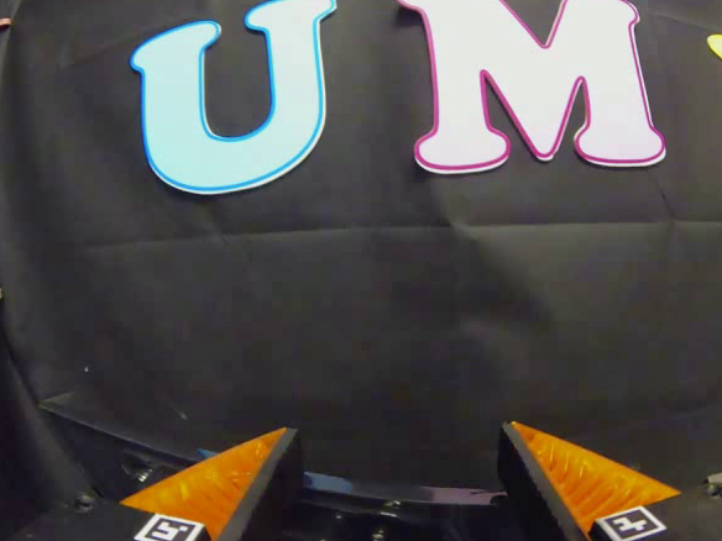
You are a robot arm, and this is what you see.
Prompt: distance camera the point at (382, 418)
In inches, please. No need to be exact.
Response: Approx. 22 in.

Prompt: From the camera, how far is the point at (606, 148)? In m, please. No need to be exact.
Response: Approx. 0.44 m.

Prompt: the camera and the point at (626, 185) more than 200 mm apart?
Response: Yep.

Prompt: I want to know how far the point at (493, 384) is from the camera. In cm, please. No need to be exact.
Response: Approx. 53 cm.

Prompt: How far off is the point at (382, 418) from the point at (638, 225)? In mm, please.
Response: Approx. 489 mm.

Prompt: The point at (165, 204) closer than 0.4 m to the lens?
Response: Nope.

